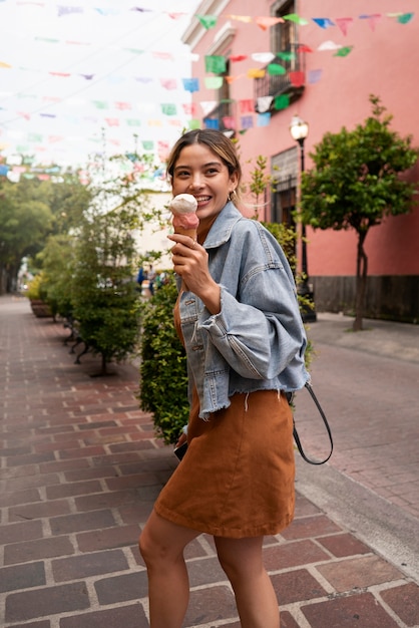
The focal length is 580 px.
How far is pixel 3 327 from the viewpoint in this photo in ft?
54.6

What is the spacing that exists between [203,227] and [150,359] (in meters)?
2.12

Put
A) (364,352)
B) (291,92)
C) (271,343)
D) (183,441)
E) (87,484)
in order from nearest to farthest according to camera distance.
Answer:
(271,343) → (183,441) → (87,484) → (364,352) → (291,92)

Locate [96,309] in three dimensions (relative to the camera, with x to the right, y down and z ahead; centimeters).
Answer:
(-149, -6, 769)

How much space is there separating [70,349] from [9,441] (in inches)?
240

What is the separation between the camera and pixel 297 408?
5.95 meters

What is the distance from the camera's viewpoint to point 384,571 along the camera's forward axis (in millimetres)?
2674

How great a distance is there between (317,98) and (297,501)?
1313 cm

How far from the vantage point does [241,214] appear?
184 cm

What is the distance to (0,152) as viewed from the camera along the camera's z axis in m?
13.2

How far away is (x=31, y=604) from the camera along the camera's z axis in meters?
2.47

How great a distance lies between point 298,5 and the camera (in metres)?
14.9

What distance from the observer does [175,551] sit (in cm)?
175

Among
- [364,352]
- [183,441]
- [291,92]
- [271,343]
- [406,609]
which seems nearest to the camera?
[271,343]

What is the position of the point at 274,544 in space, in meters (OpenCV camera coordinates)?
(0.33, 1.18, 2.99)

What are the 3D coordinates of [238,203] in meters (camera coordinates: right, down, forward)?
(0.09, -0.36, 1.91)

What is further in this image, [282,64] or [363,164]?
[282,64]

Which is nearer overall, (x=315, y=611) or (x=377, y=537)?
(x=315, y=611)

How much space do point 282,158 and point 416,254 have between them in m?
6.70

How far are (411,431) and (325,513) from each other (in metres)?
1.97

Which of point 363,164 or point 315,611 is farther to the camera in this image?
point 363,164

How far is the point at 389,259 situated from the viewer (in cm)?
1209

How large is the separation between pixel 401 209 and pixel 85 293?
19.9 feet
